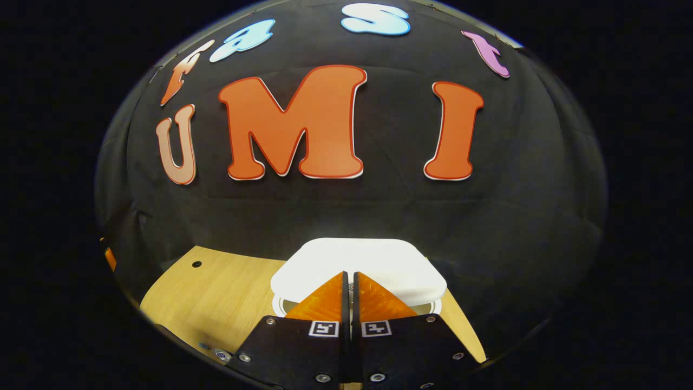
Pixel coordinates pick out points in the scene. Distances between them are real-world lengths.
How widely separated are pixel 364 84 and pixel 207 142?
424mm

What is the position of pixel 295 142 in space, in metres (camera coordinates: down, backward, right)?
(-0.139, -0.341, -0.110)

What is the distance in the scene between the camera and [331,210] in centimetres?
44.5

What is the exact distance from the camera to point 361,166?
37.6 centimetres

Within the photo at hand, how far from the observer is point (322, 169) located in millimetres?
377

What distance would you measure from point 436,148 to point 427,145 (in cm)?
2.5

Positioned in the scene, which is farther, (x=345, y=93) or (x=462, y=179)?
(x=462, y=179)

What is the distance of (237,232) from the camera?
0.507 meters

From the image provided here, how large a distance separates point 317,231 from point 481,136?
55.3cm

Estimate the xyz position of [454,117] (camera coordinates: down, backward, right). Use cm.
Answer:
(-22.3, -31.1, 25.6)

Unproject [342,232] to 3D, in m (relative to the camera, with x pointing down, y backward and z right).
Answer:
(0.105, -0.487, -0.014)

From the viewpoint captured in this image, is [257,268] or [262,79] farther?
[257,268]

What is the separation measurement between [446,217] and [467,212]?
8.2cm

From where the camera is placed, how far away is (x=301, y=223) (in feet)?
1.547

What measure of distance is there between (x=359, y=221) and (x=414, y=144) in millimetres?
265

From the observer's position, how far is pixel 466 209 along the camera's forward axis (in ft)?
1.484

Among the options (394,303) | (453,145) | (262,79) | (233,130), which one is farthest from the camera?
(453,145)

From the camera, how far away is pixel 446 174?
1.284 feet

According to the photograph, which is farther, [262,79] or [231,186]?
[231,186]

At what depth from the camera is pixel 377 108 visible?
312 millimetres

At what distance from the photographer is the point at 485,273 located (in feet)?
1.448

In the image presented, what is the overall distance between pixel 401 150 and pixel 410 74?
0.700 ft

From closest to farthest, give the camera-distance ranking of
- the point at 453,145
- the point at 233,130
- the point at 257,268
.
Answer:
1. the point at 233,130
2. the point at 453,145
3. the point at 257,268
